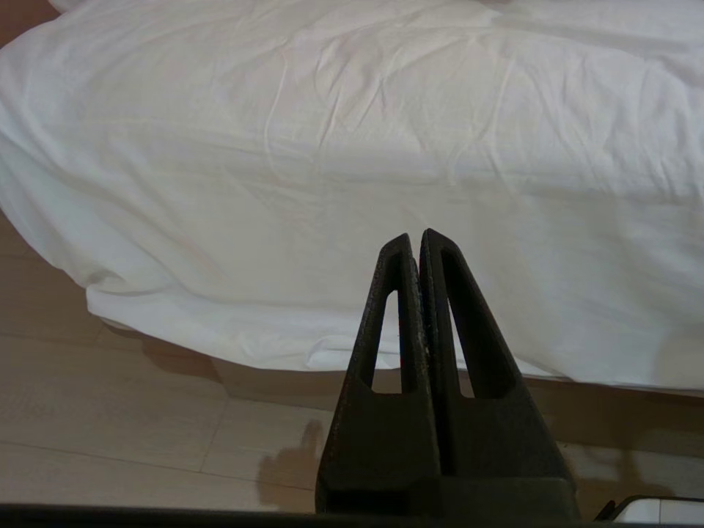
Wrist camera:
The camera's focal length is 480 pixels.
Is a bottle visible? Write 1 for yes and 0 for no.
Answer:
0
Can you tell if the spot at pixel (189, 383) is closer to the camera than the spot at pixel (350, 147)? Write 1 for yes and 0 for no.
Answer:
0
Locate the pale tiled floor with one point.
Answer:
(52, 411)
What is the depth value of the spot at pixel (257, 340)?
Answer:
533 mm
